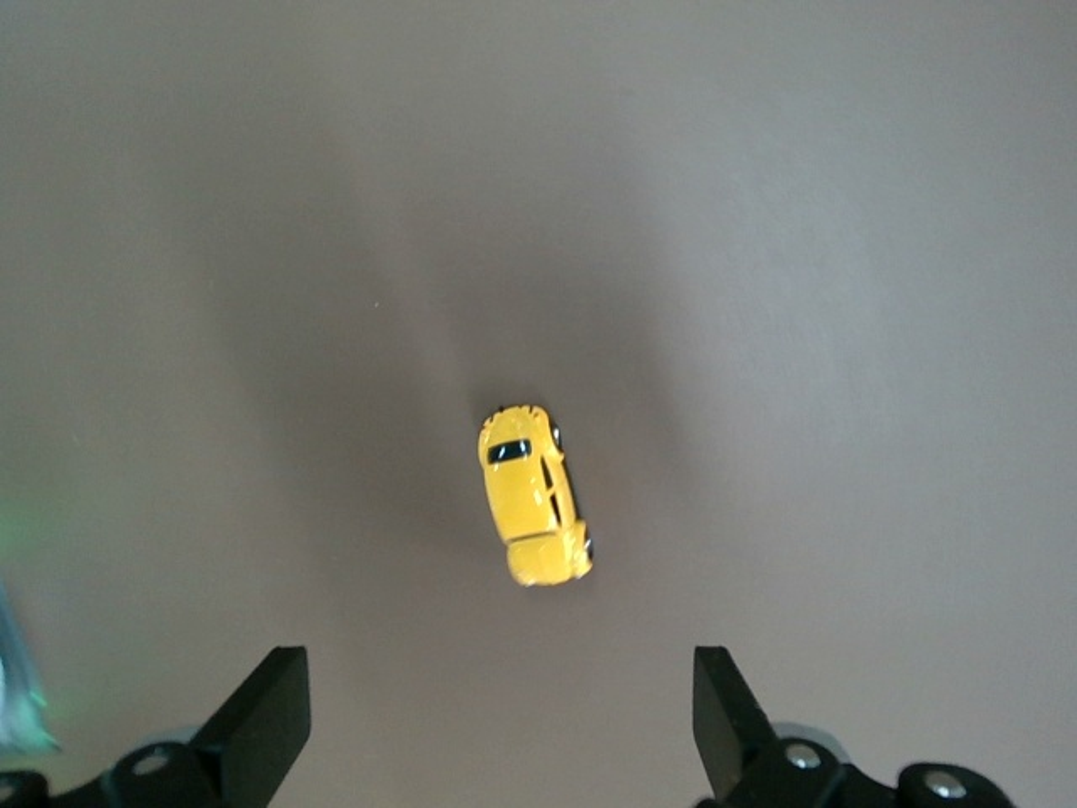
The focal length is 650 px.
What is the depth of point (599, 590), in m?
0.396
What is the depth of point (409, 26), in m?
0.362
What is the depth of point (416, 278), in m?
0.387
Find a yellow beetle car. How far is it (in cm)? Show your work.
Pixel: (522, 458)
Edges: (507, 408), (557, 583)
Size in pixels = sqrt((557 - 507)^2 + (583 - 408)^2) = 182 px
Actual size: about 10.5 cm
Depth = focal length * actual size / size in pixels = 650 * 10.5 / 182 = 37.5 cm
